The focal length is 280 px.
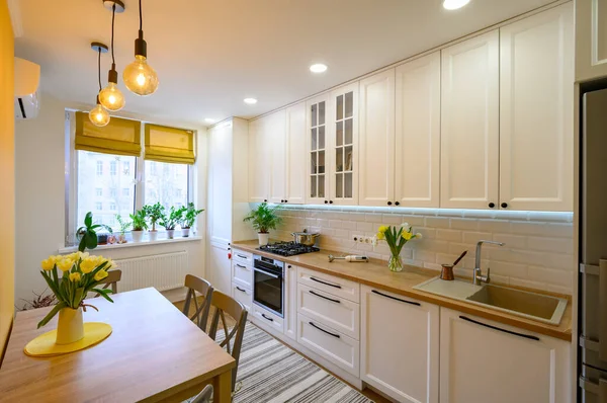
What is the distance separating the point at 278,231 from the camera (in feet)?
12.2

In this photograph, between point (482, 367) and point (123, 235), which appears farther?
point (123, 235)

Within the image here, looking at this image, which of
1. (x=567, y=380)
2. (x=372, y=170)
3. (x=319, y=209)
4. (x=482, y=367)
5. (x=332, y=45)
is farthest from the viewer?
(x=319, y=209)

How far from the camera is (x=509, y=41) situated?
164cm

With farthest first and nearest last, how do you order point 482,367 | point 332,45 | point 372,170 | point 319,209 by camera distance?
point 319,209 → point 372,170 → point 332,45 → point 482,367

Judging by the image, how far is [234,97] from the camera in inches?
115

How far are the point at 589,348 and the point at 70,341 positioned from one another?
7.27 ft

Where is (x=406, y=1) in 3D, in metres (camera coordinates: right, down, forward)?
(0.54, -1.06, 1.48)

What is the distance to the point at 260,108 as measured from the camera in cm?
332

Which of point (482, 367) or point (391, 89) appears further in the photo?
point (391, 89)

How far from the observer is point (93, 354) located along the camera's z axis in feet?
4.04

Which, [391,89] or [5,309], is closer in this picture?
[5,309]

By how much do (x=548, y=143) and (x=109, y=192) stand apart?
425 cm

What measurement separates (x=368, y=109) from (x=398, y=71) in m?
0.36

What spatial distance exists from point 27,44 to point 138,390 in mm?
2337

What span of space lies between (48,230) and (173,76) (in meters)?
2.18

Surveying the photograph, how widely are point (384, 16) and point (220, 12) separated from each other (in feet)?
3.09

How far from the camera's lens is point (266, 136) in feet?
11.5

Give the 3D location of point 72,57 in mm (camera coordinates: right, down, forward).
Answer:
(-1726, -1076, 2090)

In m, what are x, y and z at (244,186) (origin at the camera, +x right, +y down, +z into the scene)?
(-0.80, -0.20, 3.76)

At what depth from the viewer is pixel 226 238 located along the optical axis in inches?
147

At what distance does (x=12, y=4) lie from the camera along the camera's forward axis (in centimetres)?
149

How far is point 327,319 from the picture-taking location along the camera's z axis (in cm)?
232
